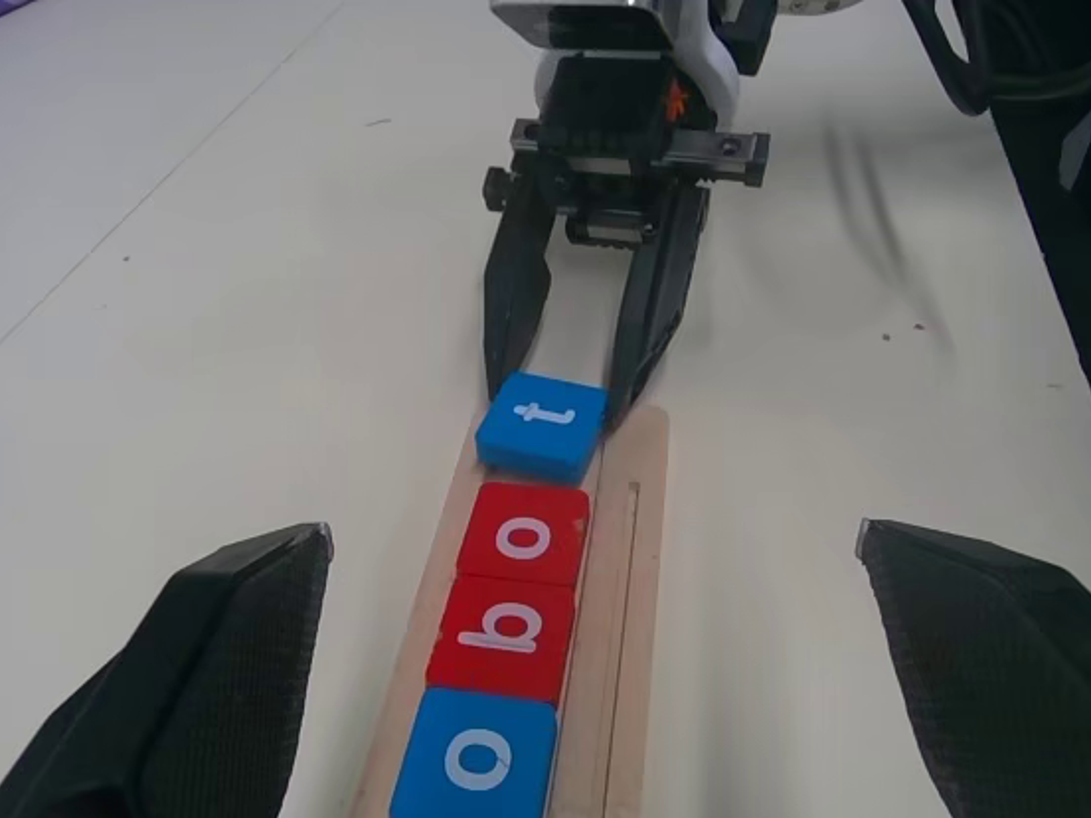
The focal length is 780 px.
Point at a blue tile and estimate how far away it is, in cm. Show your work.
Position in the image: (475, 775)
Endpoints: (406, 753), (548, 777)
Size in the image = sqrt((548 - 406)^2 + (777 - 753)^2) = 144 px
Actual size ≈ 3.2 cm
Distance from the camera = focal length * actual size / size in the image = 780 * 3.2 / 144 = 17.3 cm
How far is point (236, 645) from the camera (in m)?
0.073
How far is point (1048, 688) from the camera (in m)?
0.068
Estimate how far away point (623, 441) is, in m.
0.237
